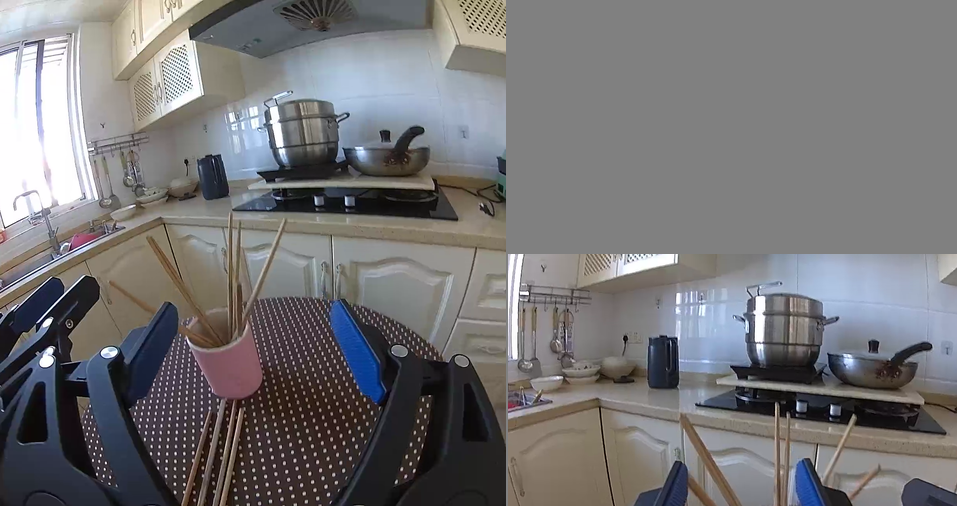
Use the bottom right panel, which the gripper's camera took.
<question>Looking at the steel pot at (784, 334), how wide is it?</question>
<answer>273 mm</answer>
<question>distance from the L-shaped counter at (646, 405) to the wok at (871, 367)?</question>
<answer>720 mm</answer>
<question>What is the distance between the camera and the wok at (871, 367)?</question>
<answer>748 mm</answer>
